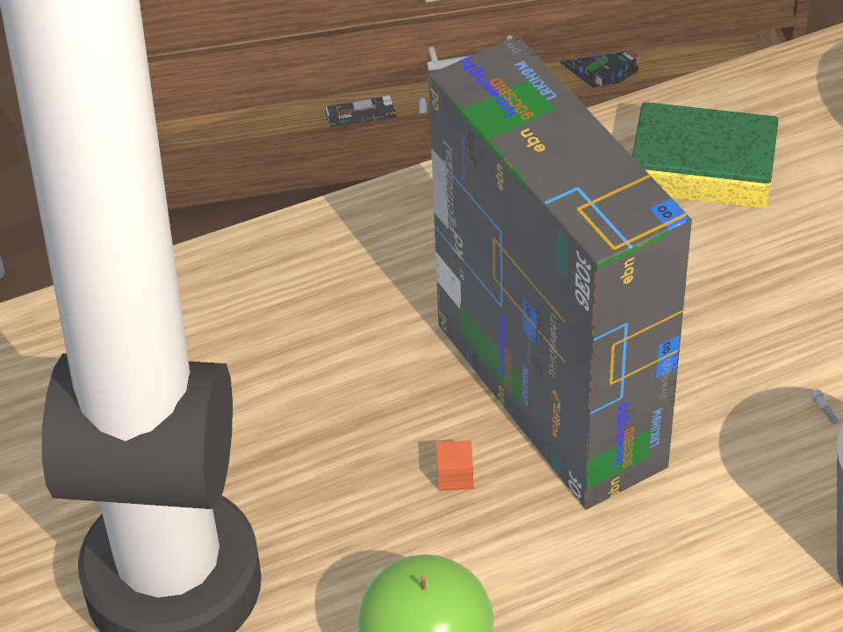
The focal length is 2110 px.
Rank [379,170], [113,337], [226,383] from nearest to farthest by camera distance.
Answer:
[113,337], [226,383], [379,170]

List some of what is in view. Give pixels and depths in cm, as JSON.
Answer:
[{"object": "sponge", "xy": [708, 153], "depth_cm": 140.9}, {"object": "box", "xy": [557, 269], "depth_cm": 114.3}]

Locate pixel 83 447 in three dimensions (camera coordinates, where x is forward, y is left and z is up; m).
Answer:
(1.085, 0.174, -0.068)

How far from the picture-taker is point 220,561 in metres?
1.20

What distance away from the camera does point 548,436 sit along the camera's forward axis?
126.4 cm

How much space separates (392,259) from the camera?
139.7cm

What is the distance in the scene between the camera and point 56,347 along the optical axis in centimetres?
135.7

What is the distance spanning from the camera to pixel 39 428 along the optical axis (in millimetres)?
1314

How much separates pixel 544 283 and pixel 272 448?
22.9 centimetres

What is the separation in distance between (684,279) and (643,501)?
175 millimetres

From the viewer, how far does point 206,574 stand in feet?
3.92

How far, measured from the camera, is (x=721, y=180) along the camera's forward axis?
140.3 cm

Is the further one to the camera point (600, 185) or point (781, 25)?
point (781, 25)

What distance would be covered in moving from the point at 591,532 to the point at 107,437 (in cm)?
31.8

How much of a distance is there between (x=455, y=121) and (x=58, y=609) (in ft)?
1.20

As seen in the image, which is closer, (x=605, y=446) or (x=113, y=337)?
(x=113, y=337)

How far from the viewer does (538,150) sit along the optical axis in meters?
1.15

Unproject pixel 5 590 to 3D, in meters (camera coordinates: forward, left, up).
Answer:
(1.237, 0.244, -0.161)
